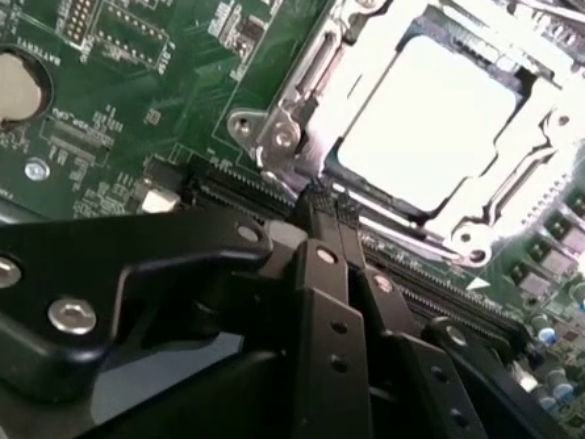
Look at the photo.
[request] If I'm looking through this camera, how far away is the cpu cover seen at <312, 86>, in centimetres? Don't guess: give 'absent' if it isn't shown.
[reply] 15.4 centimetres.
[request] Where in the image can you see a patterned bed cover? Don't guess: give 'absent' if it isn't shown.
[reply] absent
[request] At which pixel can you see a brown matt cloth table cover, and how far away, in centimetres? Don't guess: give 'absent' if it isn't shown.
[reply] absent
